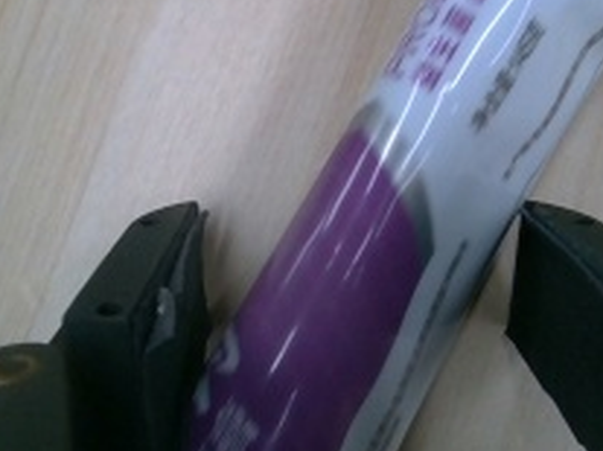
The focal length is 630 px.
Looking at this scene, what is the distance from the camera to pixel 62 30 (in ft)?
0.37

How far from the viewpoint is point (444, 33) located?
0.08 metres

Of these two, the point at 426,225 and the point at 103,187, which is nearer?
the point at 426,225

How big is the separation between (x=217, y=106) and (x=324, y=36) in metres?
0.02

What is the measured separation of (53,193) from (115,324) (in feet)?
0.17

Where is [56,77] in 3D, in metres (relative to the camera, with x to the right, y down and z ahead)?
(-0.044, -0.027, 0.111)

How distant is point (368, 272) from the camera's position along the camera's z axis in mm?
78

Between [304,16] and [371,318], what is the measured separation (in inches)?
2.39

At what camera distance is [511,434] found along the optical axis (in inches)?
4.29

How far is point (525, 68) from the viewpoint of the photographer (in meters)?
0.08

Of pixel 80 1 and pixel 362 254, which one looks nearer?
pixel 362 254

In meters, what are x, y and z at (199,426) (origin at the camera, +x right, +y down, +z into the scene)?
(-0.013, 0.026, 0.082)

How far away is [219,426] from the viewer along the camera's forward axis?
8.0 centimetres

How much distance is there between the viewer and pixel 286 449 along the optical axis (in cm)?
7.8

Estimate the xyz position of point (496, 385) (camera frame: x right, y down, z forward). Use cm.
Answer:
(3.4, 2.8, 10.9)

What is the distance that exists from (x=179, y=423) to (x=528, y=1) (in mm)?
69

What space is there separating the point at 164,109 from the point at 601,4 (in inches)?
2.78

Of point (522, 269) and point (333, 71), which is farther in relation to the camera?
point (333, 71)

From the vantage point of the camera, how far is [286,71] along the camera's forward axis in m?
0.11

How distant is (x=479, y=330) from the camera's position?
0.11m
